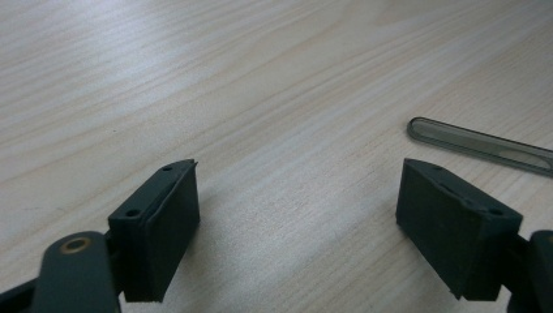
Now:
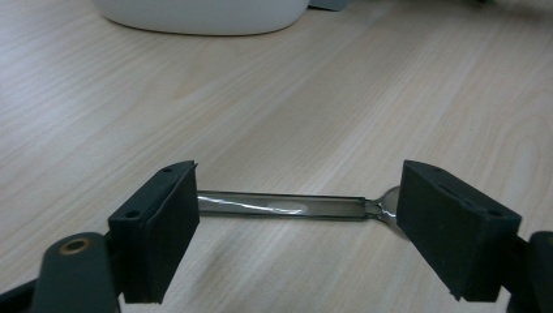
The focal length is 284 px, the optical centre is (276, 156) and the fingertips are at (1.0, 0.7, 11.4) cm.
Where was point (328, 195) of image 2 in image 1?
out of view
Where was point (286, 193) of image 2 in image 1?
[523, 142]
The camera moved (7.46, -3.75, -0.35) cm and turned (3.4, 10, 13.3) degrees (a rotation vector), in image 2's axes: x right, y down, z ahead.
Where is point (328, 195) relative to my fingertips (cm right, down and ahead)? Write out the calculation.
Match in image 1: out of view, so can't triangulate
Depth ~ 13.9 cm
Right of the camera = (x - centre x) * depth / focal length = (328 - 276) * 13.9 / 284 = 2.5 cm
Down from the camera = (y - centre y) * depth / focal length = (195 - 156) * 13.9 / 284 = 1.9 cm
From the fingertips = (right, down, depth) - fingertips = (2.5, 1.9, 13.9) - (1.0, 0.7, 11.4) = (1.5, 1.2, 2.5) cm
Between the fingers? no
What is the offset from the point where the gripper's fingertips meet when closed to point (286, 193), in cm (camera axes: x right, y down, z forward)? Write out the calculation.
Match in image 1: (523, 142)
Lens distortion: small
Without the rotation = (523, 142) rotated by (-3.4, -10, -13.3) degrees = (440, 115)
Parallax in x = 440 - 286 = 154 px
Pixels from centre = 440 - 276 = 164 px
Depth = (focal length * move right - pixels from centre * move ahead) / parallax = (284 * 7.46 - 164 * (-0.35)) / 154 = (2118.64 - (-57.4)) / 154 = 2176.04 / 154 = 14.1 cm
Right of the camera = (x - centre x) * depth / focal length = (286 - 276) * 14.1 / 284 = 0.5 cm
Down from the camera = (y - centre y) * depth / focal length = (193 - 156) * 14.1 / 284 = 1.8 cm
From the fingertips = (right, down, depth) - fingertips = (0.5, 1.8, 14.1) - (1.0, 0.7, 11.4) = (-0.5, 1.1, 2.7) cm
Between the fingers? no
